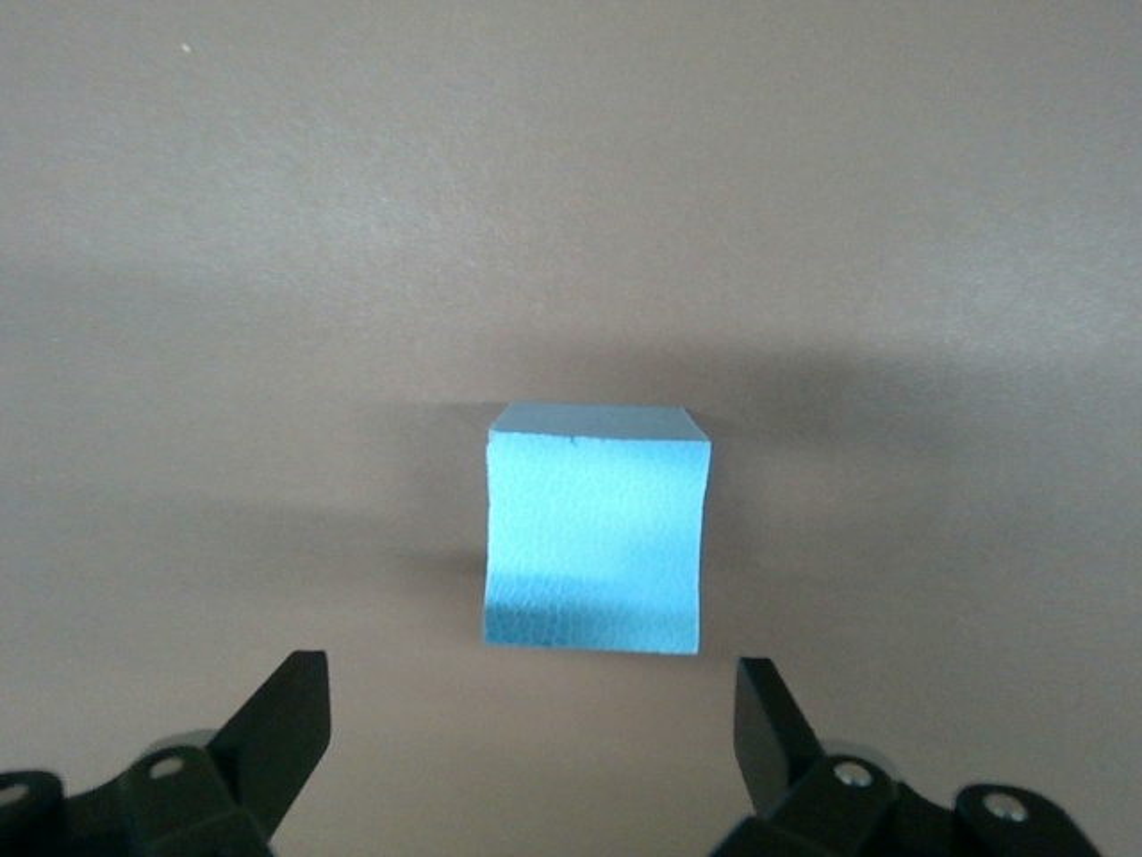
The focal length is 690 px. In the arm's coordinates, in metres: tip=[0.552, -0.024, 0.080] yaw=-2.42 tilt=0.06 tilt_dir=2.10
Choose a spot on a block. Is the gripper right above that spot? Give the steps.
Block: at (595, 536)
Spot straight below the gripper: (541, 639)
Offset right in the picture ≈ 0.016 m
Offset up in the picture ≈ 0.029 m
Picture right, in the arm's axes = (cos(yaw), sin(yaw)) = (cos(-2.42), sin(-2.42)) = (-0.751, -0.661)
Picture up, in the arm's axes = (-sin(yaw), cos(yaw)) = (0.661, -0.751)
Move = offset right × picture right + offset up × picture up = 0.016 × (-0.751, -0.661) + 0.029 × (0.661, -0.751) = (0.007, -0.032) m
Goal = tip + move = (0.552, -0.024) + (0.007, -0.032) = (0.559, -0.056) m
Distance to move = √(0.007² + (-0.032)²) = 0.033 m
Lined up (within 0.02 m)? 0.033 ≥ 0.02, so no
